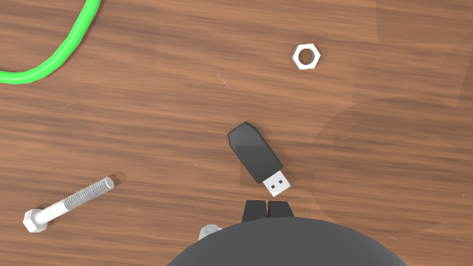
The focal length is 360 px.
| claw alignment to the USB stick seen at (258, 157) | Left by 0 centimetres, up by 1 centimetre. |
| the USB stick seen at (258, 157) forward distance from tips along the approach axis | 5 centimetres. |
